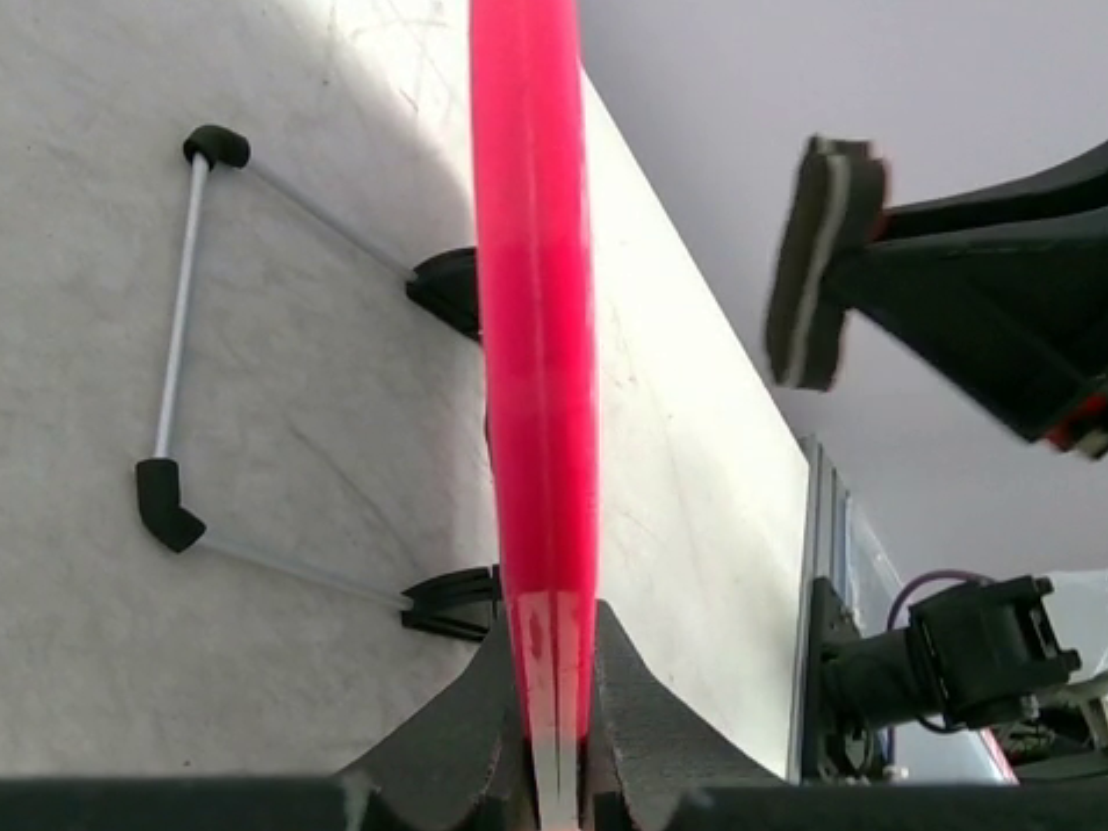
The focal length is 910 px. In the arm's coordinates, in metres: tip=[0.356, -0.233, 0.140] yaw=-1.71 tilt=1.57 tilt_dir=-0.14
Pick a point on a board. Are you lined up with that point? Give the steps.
Board: pixel (523, 10)
Where the gripper would land if lowered straight down: (125, 799)
Error right in the picture ~ -0.081 m (as if seen from straight overhead; perspective puts the point's pixel right of the landing spot)
Error up in the picture ~ -0.018 m (as if seen from straight overhead; perspective puts the point's pixel above the landing spot)
Picture right, in the arm's axes = (cos(yaw), sin(yaw)) = (cos(-1.71), sin(-1.71)) = (-0.139, -0.990)
Picture up, in the arm's axes = (-sin(yaw), cos(yaw)) = (0.990, -0.139)
Move = error right * picture right + error up * picture up = -0.081 * (-0.139, -0.990) + (-0.018) * (0.990, -0.139) = (-0.007, 0.083) m
New position = tip + move = (0.356, -0.233) + (-0.007, 0.083) = (0.349, -0.150) m
Distance to move = sqrt((-0.007)**2 + 0.083**2) = 0.083 m
Lined up (within 0.02 m)? 0.083 >= 0.02, so no
